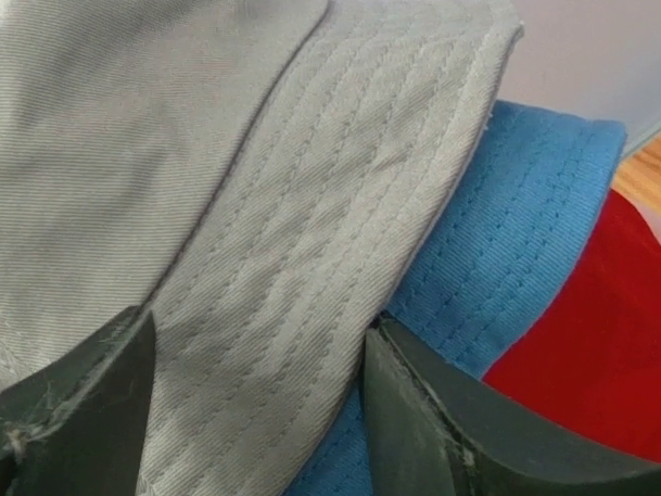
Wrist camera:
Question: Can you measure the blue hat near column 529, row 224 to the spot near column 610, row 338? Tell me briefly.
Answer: approx 0.04 m

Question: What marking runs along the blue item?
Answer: Rows of stitching

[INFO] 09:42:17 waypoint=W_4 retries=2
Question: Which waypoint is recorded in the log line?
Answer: The recorded waypoint is W_4.

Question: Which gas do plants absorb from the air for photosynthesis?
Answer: Carbon dioxide

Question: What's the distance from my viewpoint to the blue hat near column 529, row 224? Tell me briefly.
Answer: 0.14 m from the camera.

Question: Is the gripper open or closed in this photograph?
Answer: Open, with its fingers apart

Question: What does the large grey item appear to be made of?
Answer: The grey item appears to be made of woven fabric.

